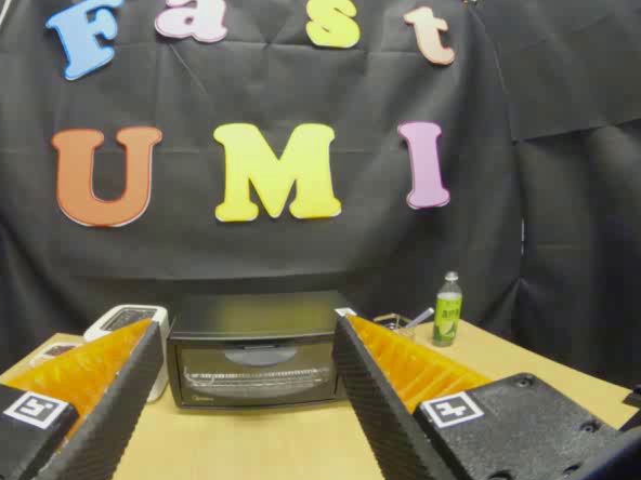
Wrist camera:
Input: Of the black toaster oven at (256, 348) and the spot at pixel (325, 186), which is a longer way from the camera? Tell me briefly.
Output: The spot at pixel (325, 186) is more distant.
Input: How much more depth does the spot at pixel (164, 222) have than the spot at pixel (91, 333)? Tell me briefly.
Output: The gap is 358 millimeters.
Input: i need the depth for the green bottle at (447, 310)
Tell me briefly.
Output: Around 769 millimeters.
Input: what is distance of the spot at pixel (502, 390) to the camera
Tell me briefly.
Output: The spot at pixel (502, 390) sits about 82 millimeters away.
